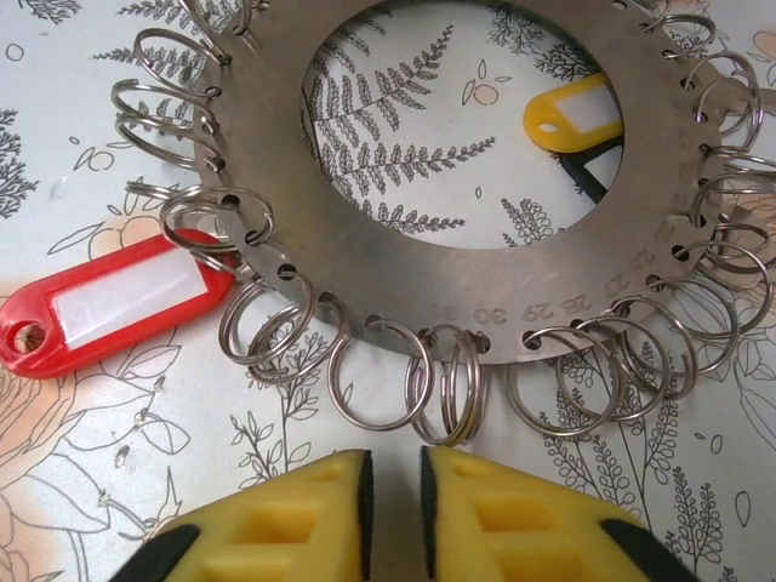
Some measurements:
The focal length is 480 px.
Prompt: A vertical partition drawn in the image halfway between the yellow tag at (572, 118) and the red-tagged key at (92, 309) splits the picture in two. Which part holds the yellow tag at (572, 118): right or left? Format: JSON
Response: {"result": "right"}

Prompt: If this photo were rotated 90 degrees counterclockwise, would the yellow tag at (572, 118) end up above or below the red-tagged key at (92, 309)? Format: JSON
Response: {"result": "above"}

